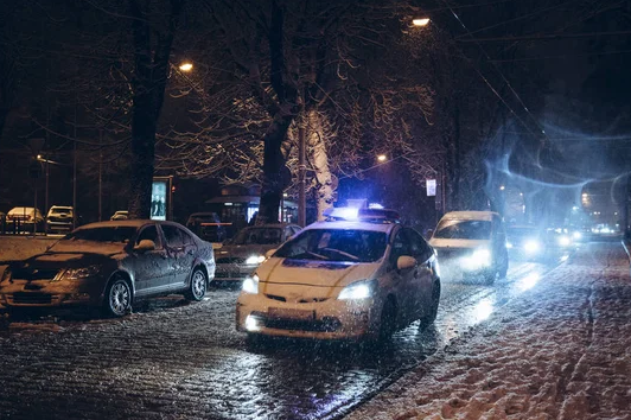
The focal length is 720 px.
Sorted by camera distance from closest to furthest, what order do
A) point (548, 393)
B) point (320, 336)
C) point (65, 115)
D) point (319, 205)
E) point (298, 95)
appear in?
point (548, 393)
point (320, 336)
point (298, 95)
point (319, 205)
point (65, 115)

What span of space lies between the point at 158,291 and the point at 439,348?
6.03m

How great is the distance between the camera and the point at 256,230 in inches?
694

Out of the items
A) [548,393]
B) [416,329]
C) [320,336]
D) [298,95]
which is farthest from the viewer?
[298,95]

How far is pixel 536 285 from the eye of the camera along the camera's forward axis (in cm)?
1884

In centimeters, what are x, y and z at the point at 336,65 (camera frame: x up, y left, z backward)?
(527, -76, -2622)

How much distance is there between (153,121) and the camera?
18.6 metres

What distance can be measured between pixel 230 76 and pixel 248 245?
10.4 m

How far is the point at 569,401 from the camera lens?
679 cm

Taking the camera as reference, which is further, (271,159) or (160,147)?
(160,147)

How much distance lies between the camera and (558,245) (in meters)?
44.3

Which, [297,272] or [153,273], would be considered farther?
[153,273]

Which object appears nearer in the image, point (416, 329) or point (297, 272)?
point (297, 272)

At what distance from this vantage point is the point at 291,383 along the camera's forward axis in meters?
7.56

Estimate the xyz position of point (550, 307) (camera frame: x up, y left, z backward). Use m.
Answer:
(-1.90, -4.57, -13.88)

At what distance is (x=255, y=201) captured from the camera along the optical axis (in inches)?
2023

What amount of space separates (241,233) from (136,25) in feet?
19.5

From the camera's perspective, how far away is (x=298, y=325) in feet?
28.8

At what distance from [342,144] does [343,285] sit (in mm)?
21865

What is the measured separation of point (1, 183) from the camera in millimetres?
56082

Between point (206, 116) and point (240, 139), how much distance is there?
1569 millimetres

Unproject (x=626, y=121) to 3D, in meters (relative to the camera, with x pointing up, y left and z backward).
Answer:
(4.38, -15.43, -35.44)

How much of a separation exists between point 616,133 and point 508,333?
30.2 m
